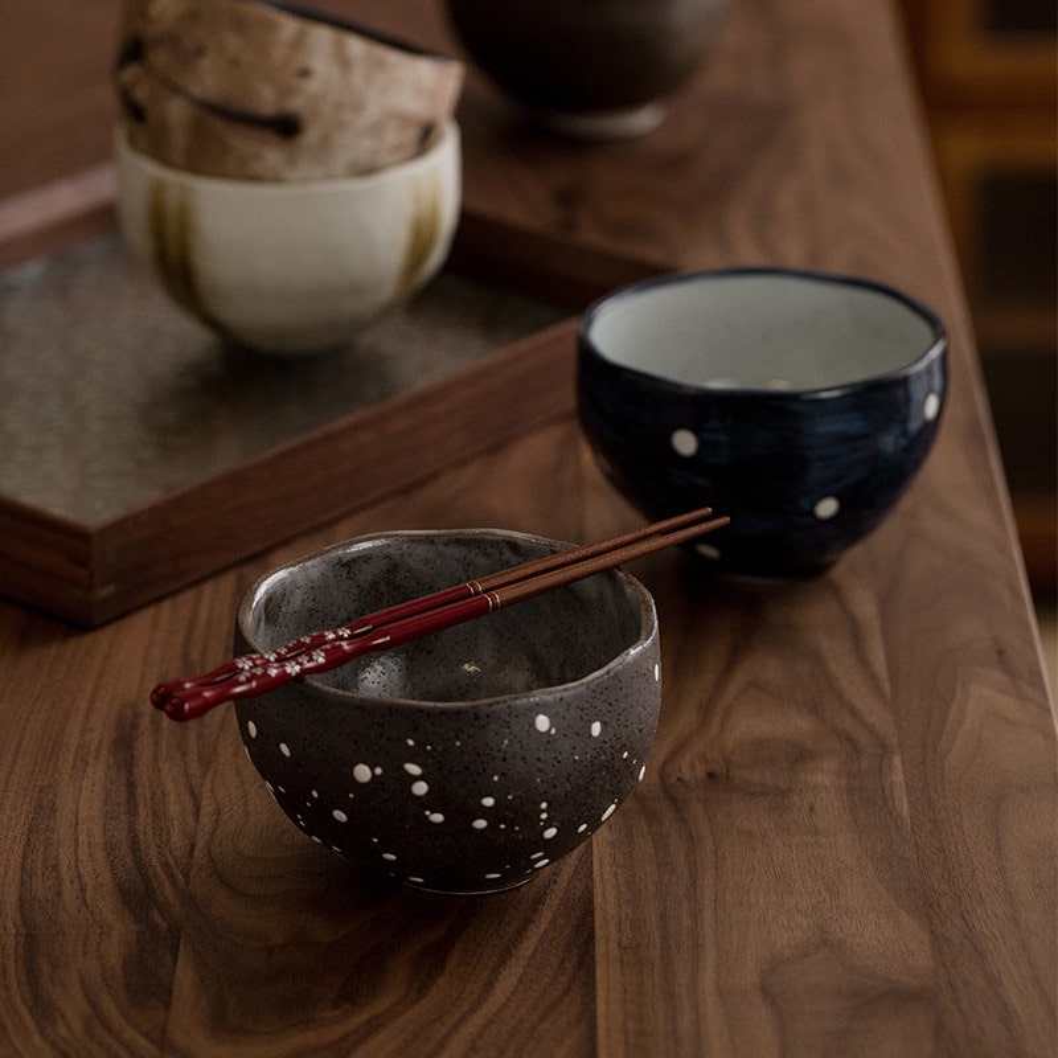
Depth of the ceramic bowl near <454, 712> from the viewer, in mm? About 712 mm
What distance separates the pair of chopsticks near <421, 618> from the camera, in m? About 0.755 m
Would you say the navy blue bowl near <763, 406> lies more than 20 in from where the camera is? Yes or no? Yes
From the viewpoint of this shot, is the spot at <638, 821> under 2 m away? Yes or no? Yes
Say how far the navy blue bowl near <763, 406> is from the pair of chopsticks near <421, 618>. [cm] About 18.6 cm
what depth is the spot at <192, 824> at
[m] About 0.813 m
